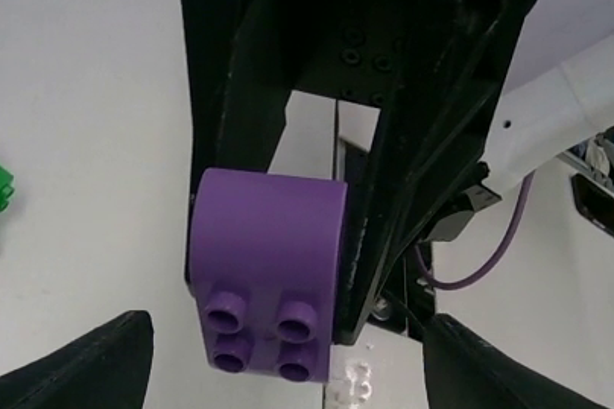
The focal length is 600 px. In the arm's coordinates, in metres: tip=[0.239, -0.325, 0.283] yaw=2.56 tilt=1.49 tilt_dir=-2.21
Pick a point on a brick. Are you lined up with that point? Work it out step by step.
Brick: at (269, 272)
Going straight down, the gripper lands at: (283, 324)
Error right in the picture: about -0.016 m
Error up in the picture: about -0.001 m
Picture right, in the arm's axes = (cos(yaw), sin(yaw)) = (cos(2.56), sin(2.56)) = (-0.836, 0.549)
Picture up, in the arm's axes = (-sin(yaw), cos(yaw)) = (-0.549, -0.836)
Move = error right * picture right + error up * picture up = -0.016 * (-0.836, 0.549) + (-0.001) * (-0.549, -0.836) = (0.014, -0.008) m
Target = tip + move = (0.239, -0.325) + (0.014, -0.008) = (0.253, -0.333) m
Length of the move = sqrt(0.014^2 + (-0.008)^2) = 0.016 m
Lined up (within 0.02 m)? 0.016 < 0.02, so yes
